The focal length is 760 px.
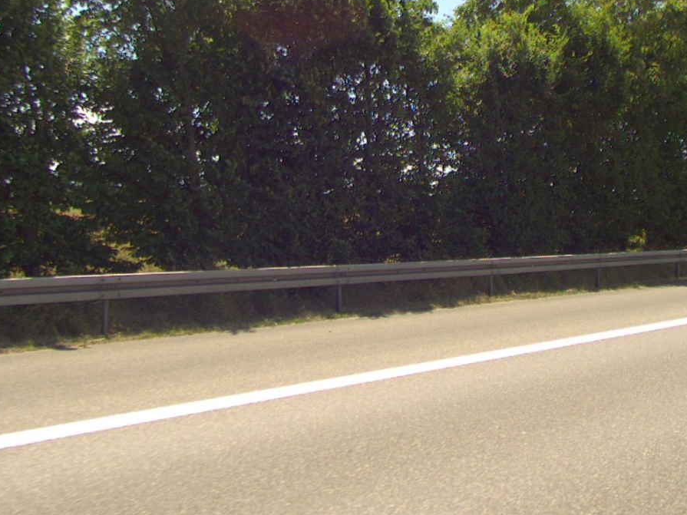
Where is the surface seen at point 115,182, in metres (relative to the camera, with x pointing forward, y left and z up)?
(13.47, 4.08, 1.29)

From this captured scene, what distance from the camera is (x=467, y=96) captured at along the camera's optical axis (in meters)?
18.5

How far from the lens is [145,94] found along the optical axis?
43.7 feet

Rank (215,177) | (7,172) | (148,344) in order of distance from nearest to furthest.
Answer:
(148,344)
(7,172)
(215,177)

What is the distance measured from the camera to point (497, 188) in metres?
19.1

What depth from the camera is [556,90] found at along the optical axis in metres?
20.0

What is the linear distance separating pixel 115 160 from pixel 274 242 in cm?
336

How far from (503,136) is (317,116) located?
19.8ft

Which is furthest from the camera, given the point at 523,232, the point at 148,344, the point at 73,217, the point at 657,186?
the point at 657,186

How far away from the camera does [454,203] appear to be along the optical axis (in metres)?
18.2

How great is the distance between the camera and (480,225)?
1833 cm

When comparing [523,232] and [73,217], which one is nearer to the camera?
[73,217]

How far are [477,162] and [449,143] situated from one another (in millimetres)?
796

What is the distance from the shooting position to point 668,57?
2404 centimetres

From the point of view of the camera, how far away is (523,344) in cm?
936

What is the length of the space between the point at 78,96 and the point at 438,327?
6902 millimetres

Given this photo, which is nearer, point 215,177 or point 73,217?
point 73,217

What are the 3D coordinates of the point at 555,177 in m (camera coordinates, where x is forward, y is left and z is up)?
(20.67, -5.72, 2.09)

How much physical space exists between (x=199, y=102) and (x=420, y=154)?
614 centimetres

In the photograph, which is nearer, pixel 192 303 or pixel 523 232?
pixel 192 303

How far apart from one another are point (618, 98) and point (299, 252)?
37.7 ft

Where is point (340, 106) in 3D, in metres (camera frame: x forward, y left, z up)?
(15.67, 0.07, 3.02)

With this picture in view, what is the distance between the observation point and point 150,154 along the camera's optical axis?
13.1 m
